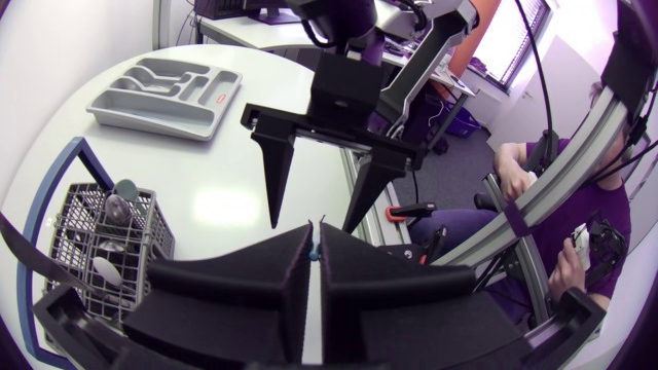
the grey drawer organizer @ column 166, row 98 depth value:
42.8 centimetres.
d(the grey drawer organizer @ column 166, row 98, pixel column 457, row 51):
230.6 centimetres.
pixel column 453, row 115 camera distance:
170.6 centimetres.
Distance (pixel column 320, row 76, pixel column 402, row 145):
9.8 centimetres.
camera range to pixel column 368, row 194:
18.6 centimetres.
